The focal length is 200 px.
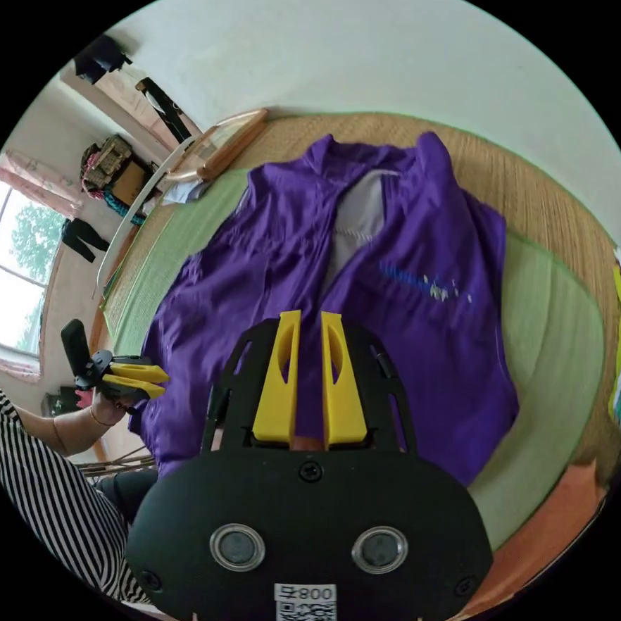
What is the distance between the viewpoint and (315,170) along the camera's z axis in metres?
0.342

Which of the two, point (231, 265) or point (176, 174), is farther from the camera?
point (176, 174)

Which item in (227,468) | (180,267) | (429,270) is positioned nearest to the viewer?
(227,468)

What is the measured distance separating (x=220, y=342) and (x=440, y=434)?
357 millimetres

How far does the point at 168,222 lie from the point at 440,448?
926mm

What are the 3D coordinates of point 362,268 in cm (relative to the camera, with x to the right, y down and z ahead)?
(6.5, -5.3, 24.1)

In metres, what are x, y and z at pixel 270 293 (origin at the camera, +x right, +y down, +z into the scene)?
(-0.065, -0.028, 0.317)

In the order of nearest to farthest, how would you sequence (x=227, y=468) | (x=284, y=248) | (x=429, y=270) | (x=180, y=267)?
(x=227, y=468) → (x=429, y=270) → (x=284, y=248) → (x=180, y=267)

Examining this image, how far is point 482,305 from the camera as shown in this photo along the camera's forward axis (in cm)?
19.3

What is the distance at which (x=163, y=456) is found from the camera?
11.46 inches

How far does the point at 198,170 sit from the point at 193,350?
20.97 inches

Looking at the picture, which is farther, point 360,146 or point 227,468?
point 360,146

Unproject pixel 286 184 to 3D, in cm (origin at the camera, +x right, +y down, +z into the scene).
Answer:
(-5.2, -26.8, 37.3)

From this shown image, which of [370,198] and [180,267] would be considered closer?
[370,198]

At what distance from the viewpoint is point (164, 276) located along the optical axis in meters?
0.478

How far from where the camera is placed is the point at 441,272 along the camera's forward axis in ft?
0.703

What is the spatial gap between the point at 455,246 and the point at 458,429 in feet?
0.750

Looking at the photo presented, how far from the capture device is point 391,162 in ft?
1.005

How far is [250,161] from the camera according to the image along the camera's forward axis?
0.482 meters

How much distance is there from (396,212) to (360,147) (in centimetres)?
23.9

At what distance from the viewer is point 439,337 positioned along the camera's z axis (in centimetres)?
21.2

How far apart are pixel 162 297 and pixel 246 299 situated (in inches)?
12.54

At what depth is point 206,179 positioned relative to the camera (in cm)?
50.5
